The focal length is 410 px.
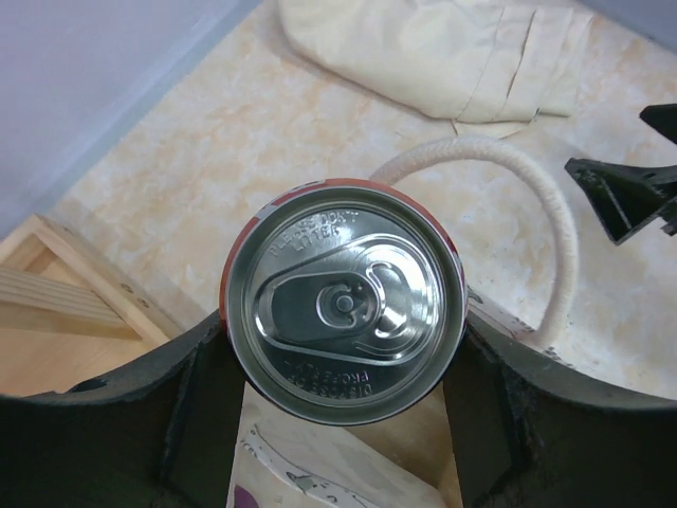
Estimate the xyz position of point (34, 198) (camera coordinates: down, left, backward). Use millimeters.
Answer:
(-59, 326, -431)

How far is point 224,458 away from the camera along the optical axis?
0.361 feet

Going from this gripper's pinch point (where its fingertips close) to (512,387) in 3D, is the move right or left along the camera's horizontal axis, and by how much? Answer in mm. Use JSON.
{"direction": "right", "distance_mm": 31}

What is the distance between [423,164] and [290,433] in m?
0.186

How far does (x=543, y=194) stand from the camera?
0.169 metres

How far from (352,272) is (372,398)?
3.1 cm

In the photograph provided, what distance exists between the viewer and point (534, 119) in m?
0.448

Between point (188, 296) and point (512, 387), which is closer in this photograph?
point (512, 387)

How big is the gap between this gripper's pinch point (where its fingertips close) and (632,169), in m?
0.268

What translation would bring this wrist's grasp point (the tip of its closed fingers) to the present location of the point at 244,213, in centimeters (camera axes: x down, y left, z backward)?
(-6.1, 10.2, -27.5)

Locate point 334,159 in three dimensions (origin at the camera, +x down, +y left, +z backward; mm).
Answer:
(-101, 10, -439)

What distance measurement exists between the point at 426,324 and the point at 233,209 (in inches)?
14.00

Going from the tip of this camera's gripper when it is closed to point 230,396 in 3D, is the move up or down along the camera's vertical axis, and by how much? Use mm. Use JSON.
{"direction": "down", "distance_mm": 20}

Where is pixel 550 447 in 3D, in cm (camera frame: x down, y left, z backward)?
(3.0, -3.2, -6.4)

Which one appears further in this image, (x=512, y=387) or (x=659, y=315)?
(x=659, y=315)

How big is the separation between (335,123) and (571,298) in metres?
0.325

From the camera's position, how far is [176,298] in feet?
1.318

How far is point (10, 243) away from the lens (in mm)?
362

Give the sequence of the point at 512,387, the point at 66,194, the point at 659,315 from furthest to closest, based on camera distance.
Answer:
the point at 66,194, the point at 659,315, the point at 512,387

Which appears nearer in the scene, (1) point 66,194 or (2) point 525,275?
(2) point 525,275

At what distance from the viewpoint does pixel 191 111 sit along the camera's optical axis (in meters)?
0.455

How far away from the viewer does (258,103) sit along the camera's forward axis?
0.457 metres

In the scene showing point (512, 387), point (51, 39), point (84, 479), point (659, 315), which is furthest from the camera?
point (659, 315)

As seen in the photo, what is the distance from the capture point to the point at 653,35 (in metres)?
0.478

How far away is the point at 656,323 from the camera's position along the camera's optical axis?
0.391m

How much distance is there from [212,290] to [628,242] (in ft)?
1.373

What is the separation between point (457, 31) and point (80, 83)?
38.7 centimetres
